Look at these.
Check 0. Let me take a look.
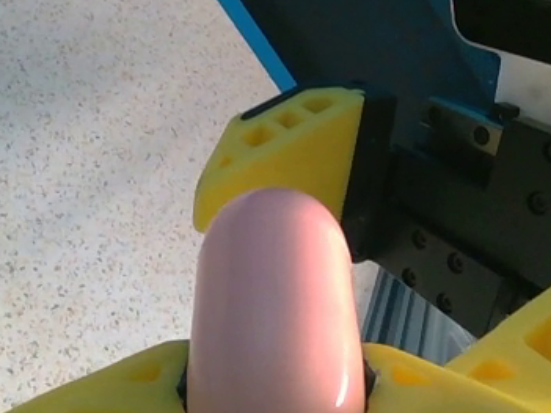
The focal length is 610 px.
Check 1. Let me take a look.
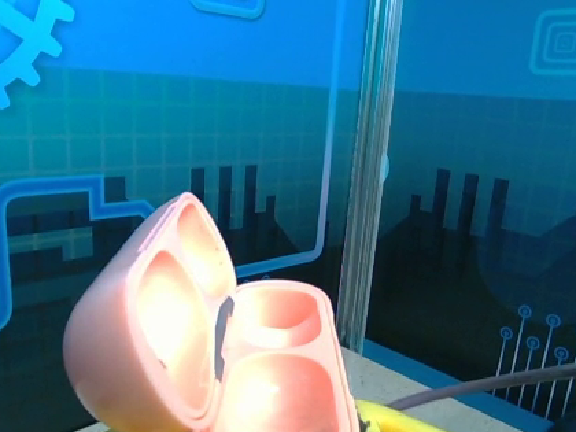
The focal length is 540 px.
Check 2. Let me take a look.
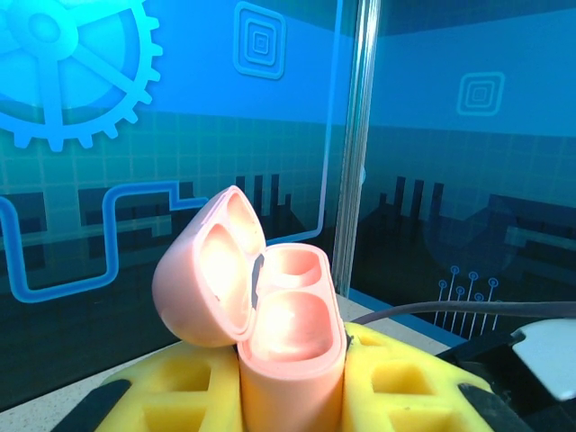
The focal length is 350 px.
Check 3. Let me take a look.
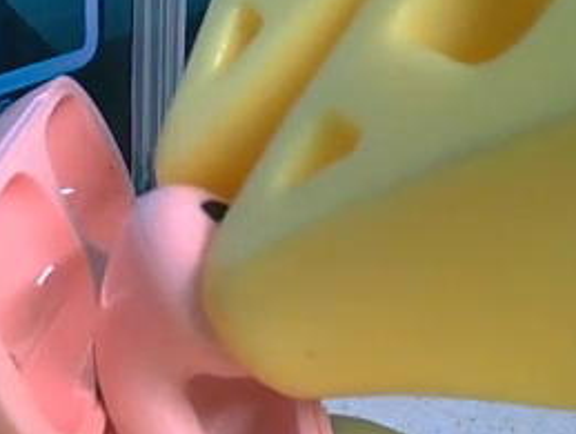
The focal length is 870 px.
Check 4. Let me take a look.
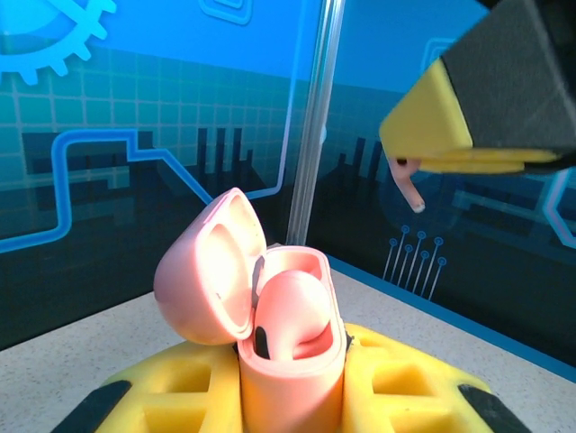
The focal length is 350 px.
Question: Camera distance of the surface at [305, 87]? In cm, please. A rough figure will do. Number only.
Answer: 81

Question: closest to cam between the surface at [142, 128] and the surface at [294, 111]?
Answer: surface at [142, 128]

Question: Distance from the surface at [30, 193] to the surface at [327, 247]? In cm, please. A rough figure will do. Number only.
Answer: 65

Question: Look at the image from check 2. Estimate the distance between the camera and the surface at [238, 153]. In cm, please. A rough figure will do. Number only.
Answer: 65

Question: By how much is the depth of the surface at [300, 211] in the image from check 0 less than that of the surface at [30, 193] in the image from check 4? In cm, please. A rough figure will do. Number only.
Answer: 37

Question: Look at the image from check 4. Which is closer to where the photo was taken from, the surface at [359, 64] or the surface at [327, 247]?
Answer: surface at [359, 64]

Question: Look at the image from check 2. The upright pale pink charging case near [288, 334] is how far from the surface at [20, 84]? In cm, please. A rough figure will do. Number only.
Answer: 50

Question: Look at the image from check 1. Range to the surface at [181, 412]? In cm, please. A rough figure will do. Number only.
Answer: 6

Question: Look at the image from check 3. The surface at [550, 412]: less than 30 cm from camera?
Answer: No.

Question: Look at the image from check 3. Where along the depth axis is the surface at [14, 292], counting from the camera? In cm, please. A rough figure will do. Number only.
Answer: 7

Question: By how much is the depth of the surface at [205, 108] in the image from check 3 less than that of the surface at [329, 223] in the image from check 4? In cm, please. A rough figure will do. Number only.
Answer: 82

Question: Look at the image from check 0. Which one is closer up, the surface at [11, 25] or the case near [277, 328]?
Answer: case near [277, 328]

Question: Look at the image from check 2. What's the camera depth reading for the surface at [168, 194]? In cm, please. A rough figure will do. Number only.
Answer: 57

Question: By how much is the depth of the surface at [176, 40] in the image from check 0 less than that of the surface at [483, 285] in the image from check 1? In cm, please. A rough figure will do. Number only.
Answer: 23

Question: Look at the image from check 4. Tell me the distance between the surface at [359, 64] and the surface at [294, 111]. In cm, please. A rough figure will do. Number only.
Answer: 17

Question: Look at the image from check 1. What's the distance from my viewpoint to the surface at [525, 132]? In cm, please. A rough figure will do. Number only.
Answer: 70

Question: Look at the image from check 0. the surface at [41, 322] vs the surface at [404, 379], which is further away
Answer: surface at [41, 322]

